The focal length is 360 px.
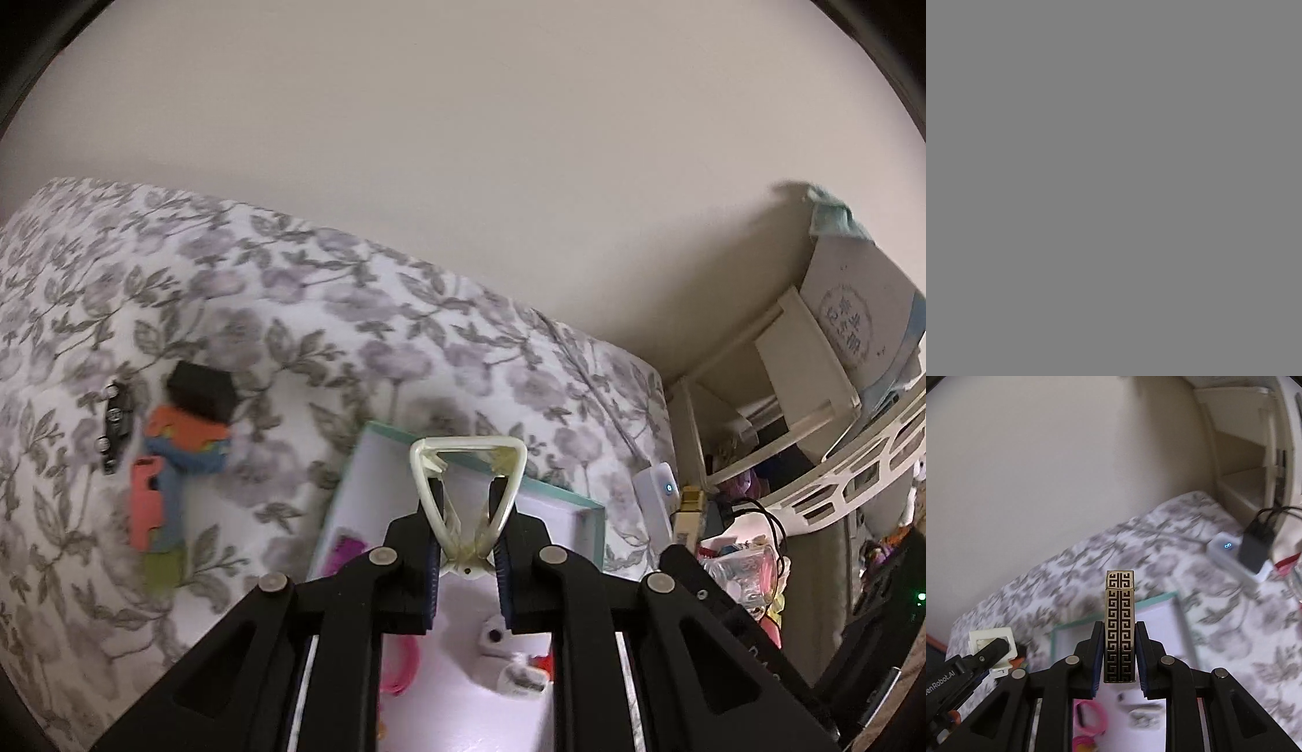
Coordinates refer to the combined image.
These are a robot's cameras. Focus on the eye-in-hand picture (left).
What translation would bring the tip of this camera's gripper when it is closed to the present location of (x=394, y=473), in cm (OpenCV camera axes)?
(-5.3, 2.6, 14.5)

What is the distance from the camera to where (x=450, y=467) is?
0.30 m

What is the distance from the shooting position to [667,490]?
1.172ft

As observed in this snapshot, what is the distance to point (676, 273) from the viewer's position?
0.41 metres

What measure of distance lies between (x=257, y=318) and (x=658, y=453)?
508 mm

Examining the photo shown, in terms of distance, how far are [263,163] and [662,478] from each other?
629mm

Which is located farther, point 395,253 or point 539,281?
point 539,281

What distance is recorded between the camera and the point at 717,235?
0.35 m

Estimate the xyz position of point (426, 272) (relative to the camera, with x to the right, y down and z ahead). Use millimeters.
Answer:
(-44, -153, 413)

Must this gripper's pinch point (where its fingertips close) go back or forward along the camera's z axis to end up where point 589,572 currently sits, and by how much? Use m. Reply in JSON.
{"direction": "back", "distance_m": 0.060}

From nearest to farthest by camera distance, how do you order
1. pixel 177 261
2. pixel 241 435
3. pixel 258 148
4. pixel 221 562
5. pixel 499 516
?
pixel 499 516 < pixel 221 562 < pixel 241 435 < pixel 177 261 < pixel 258 148

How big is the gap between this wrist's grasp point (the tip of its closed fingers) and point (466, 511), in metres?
0.17

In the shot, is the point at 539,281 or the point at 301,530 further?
the point at 539,281

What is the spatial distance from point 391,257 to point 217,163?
296mm

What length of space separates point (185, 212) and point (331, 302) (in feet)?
0.90

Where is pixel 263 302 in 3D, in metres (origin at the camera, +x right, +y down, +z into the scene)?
(-0.195, -0.093, 0.302)

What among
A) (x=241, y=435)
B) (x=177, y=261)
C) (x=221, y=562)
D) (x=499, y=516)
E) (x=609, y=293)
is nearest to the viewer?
(x=499, y=516)

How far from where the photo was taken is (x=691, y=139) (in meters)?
0.26

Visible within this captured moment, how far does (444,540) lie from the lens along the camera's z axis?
0.301 feet

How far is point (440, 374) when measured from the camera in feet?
1.13

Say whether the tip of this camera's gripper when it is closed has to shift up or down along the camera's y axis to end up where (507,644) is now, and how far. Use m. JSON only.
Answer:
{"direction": "down", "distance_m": 0.133}

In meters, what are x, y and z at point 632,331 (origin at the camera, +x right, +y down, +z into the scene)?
(0.265, -0.103, 0.501)

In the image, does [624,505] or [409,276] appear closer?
[624,505]

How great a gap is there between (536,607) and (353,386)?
0.867 ft

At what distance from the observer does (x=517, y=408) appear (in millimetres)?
366

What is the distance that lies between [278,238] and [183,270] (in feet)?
0.40

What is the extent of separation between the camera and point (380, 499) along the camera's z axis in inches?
10.26
